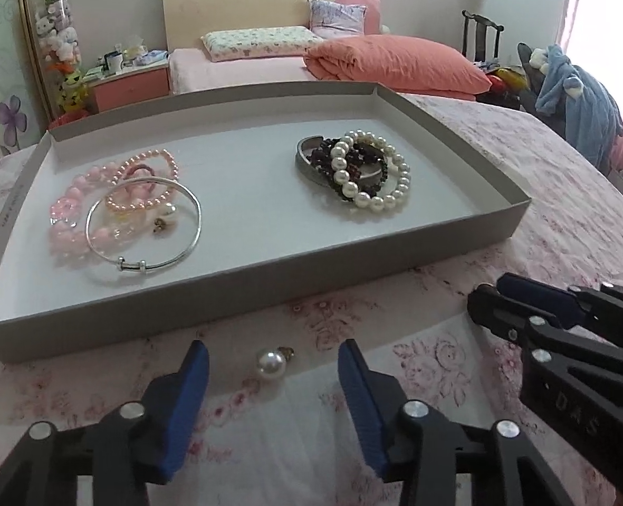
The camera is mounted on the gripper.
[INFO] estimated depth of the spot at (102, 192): 0.190 meters
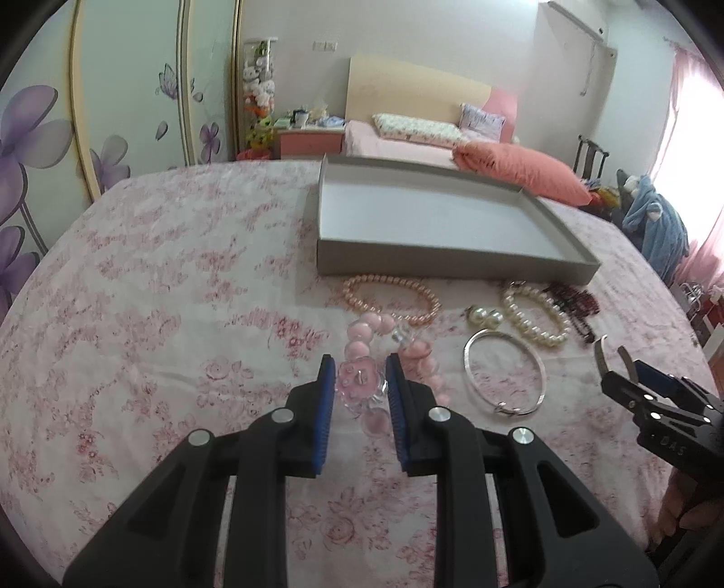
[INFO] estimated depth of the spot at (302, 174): 0.363 meters
